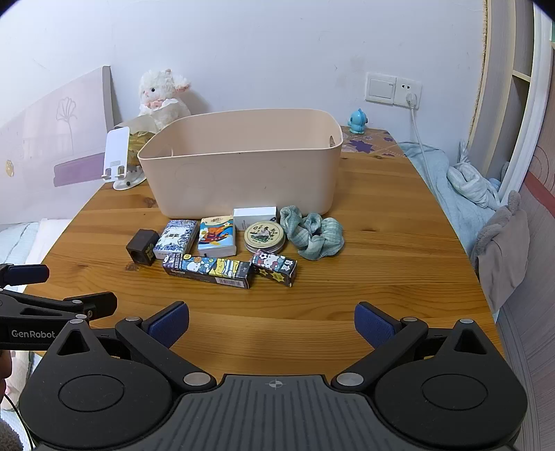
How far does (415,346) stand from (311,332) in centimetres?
19.1

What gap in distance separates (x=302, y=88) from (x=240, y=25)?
258 millimetres

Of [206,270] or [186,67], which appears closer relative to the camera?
[206,270]

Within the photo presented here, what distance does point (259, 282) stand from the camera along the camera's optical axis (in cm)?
30.5

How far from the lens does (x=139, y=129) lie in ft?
1.750

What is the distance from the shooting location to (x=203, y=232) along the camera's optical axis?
338mm

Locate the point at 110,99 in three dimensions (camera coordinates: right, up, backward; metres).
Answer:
(-0.536, 0.468, -0.611)

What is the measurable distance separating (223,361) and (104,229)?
0.337m

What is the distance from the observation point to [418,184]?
0.458 meters

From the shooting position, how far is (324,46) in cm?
53.6

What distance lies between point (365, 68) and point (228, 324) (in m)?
0.712

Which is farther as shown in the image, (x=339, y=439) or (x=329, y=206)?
(x=329, y=206)

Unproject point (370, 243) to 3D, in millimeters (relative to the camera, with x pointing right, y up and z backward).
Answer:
(131, 1, -343)

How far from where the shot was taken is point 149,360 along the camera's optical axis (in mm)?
62

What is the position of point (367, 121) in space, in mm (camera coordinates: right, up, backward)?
(272, 367, -679)

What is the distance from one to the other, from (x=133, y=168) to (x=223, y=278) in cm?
42.9

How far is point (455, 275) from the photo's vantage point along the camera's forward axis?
0.960ft

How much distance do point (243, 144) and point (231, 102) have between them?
294mm

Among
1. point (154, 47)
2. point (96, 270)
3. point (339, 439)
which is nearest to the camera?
point (339, 439)

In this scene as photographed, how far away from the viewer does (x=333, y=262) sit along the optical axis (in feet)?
1.058

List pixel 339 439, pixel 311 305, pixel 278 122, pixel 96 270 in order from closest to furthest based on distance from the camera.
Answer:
pixel 339 439
pixel 311 305
pixel 96 270
pixel 278 122

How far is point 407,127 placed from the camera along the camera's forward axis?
0.671 metres

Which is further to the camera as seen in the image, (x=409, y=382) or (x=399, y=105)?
(x=399, y=105)
